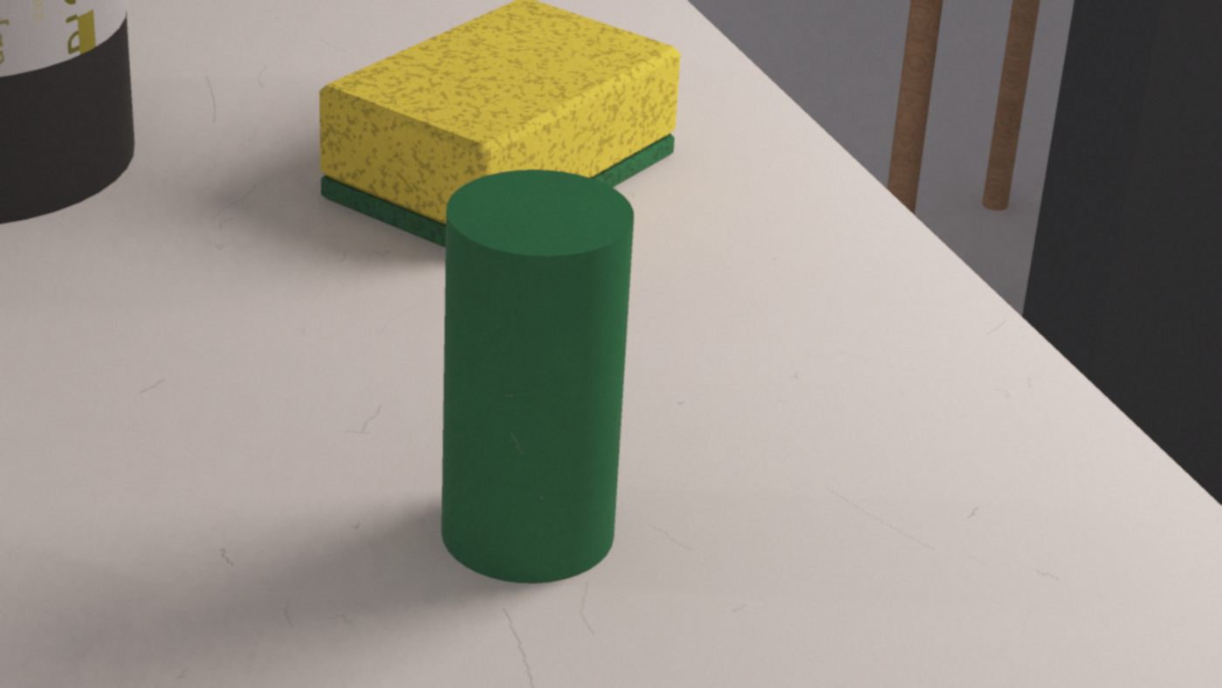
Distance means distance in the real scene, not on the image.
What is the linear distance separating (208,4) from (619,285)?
31.5cm

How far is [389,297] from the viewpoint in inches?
21.60

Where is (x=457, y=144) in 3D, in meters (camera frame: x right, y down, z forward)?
(-0.038, -0.049, 0.554)

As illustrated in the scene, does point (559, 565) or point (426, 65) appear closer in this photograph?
point (559, 565)

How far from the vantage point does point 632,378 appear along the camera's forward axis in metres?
0.52

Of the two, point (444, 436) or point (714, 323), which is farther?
point (714, 323)

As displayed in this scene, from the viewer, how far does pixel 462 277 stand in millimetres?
424

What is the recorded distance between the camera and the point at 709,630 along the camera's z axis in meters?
0.44

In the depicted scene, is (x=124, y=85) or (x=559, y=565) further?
(x=124, y=85)

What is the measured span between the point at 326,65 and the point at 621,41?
102mm

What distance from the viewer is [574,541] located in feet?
1.48

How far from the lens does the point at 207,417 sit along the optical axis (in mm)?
499

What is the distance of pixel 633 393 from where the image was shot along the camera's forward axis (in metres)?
0.52

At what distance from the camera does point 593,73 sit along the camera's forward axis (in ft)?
1.94

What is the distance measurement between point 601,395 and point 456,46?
0.628 ft

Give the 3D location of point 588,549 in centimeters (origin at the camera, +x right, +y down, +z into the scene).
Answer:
(-0.4, 4.1, 45.4)

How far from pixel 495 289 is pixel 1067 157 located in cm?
129.6
